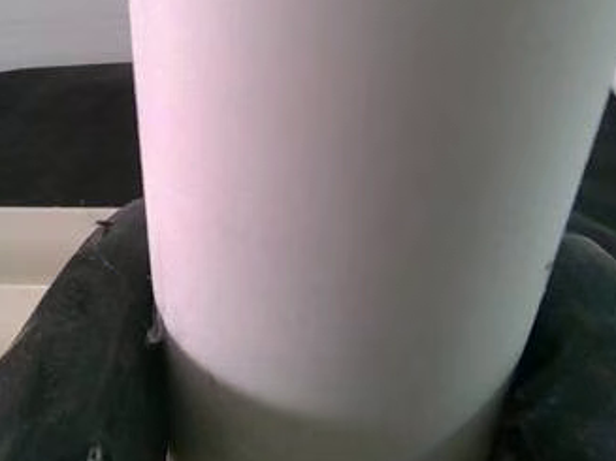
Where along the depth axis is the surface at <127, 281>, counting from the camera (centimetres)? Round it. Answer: Maybe 7 centimetres.
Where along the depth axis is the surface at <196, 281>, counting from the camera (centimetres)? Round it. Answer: Maybe 6 centimetres.
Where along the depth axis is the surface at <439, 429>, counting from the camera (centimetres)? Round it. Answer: Maybe 7 centimetres.
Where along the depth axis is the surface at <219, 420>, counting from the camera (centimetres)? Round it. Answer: Maybe 7 centimetres.
